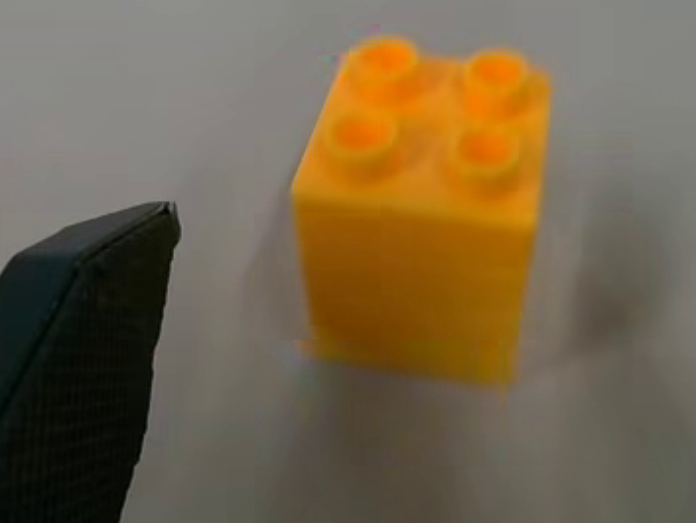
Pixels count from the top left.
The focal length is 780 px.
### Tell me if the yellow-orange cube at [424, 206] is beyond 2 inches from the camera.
Yes.

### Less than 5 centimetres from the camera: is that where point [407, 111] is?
No.

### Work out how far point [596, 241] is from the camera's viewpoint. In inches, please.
5.5 inches.

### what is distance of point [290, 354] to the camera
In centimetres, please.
13.0 centimetres.

